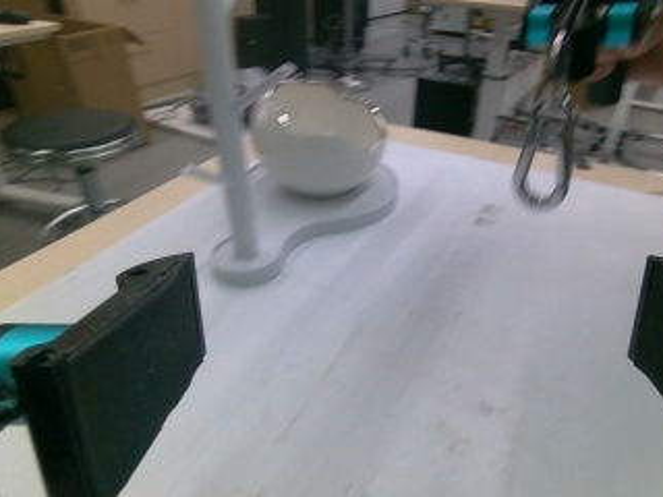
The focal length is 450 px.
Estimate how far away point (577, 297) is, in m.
0.369
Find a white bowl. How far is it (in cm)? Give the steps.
Location: (332, 150)
Edge pixels: (250, 122), (379, 154)
Size in pixels = sqrt((379 - 250)^2 + (154 - 122)^2) = 133 px
Actual size ≈ 12.4 cm
Distance = focal length * actual size / size in pixels = 450 * 12.4 / 133 = 42.0 cm
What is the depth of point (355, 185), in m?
0.453
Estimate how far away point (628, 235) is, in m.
0.454
